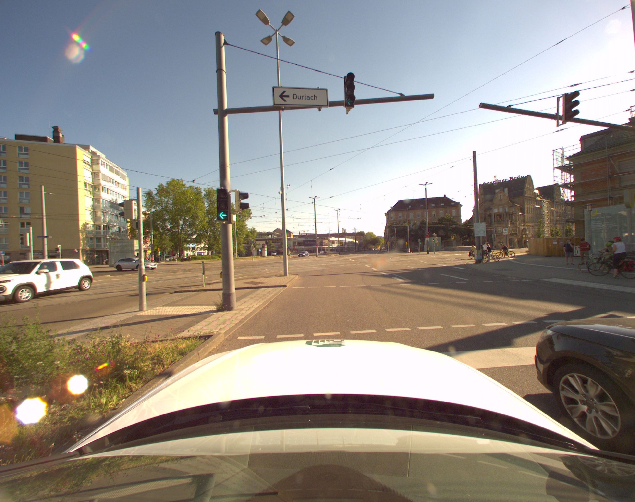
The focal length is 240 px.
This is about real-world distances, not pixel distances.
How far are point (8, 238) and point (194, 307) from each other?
63052 mm

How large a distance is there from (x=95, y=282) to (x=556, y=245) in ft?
127

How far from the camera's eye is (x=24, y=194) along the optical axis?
42.9m

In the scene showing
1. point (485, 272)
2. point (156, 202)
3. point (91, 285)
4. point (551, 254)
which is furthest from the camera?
point (156, 202)

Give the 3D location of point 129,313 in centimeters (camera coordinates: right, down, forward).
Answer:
(-522, 173, 647)

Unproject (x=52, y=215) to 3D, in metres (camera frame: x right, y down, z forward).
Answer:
(-49.91, -6.26, 43.95)

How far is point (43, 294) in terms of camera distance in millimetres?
9350

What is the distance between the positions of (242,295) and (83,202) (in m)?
59.4

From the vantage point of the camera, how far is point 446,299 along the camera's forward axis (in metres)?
7.36

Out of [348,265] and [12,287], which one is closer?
[12,287]

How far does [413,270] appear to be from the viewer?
17.5 m

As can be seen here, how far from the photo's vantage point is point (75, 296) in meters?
9.77

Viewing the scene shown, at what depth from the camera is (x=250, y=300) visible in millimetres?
7317

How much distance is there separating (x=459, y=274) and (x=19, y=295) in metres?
20.4

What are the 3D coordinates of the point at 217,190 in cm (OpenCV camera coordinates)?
(-263, -148, 600)

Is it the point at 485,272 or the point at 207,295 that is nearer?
the point at 207,295

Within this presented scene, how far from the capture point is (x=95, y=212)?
50.2 m

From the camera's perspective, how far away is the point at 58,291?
1008cm

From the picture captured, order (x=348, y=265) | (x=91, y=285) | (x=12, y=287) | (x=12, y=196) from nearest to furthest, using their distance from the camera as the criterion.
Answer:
(x=12, y=287) → (x=91, y=285) → (x=348, y=265) → (x=12, y=196)

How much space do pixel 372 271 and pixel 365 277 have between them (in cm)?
298

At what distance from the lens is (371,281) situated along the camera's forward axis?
1189cm

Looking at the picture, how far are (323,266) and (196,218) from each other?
4580 centimetres
